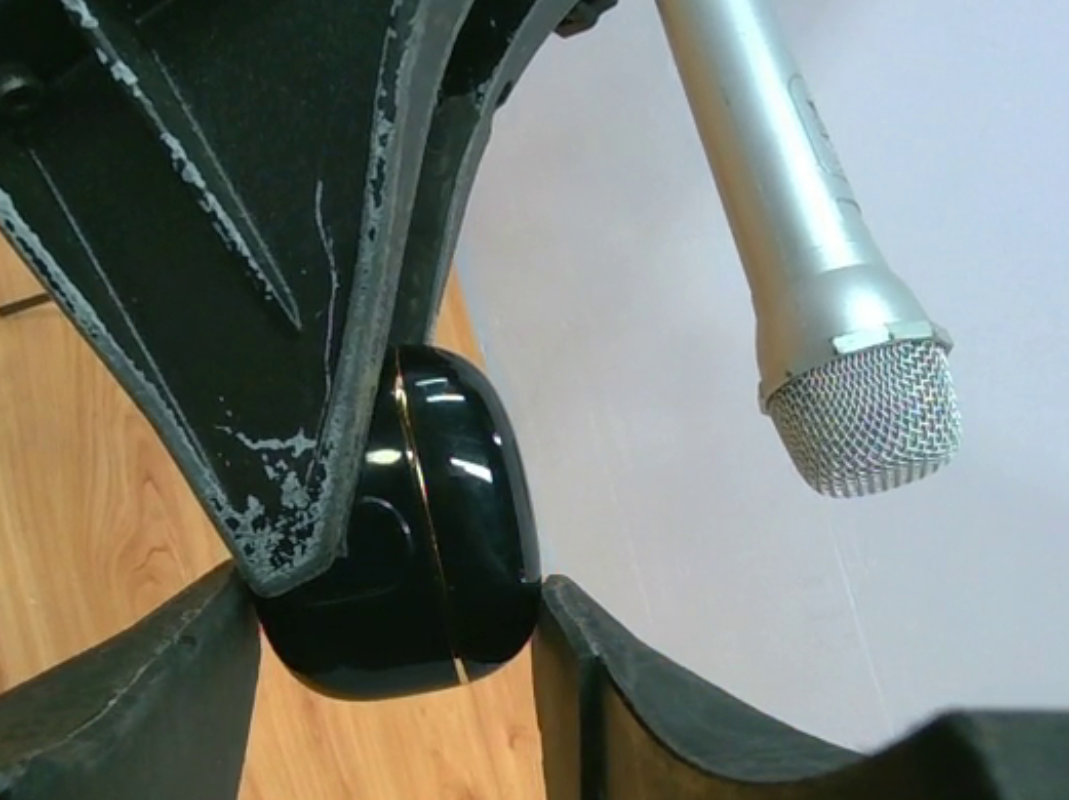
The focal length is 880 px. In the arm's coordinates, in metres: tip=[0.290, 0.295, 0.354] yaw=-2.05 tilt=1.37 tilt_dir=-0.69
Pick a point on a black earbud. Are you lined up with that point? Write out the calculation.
Black earbud: pixel (403, 626)
Where the gripper would land if lowered vertically: (393, 585)
Gap right in the picture ≈ -0.010 m
Gap up in the picture ≈ -0.012 m
Picture right, in the arm's axes = (cos(yaw), sin(yaw)) = (cos(-2.05), sin(-2.05)) = (-0.461, -0.887)
Picture up, in the arm's axes = (-sin(yaw), cos(yaw)) = (0.887, -0.461)
Move = gap right * picture right + gap up * picture up = -0.010 * (-0.461, -0.887) + (-0.012) * (0.887, -0.461) = (-0.006, 0.014) m
Target = tip + move = (0.290, 0.295) + (-0.006, 0.014) = (0.284, 0.309) m
Distance to move = sqrt((-0.006)^2 + 0.014^2) = 0.015 m
Lined up (within 0.02 m)? 0.015 < 0.02, so yes
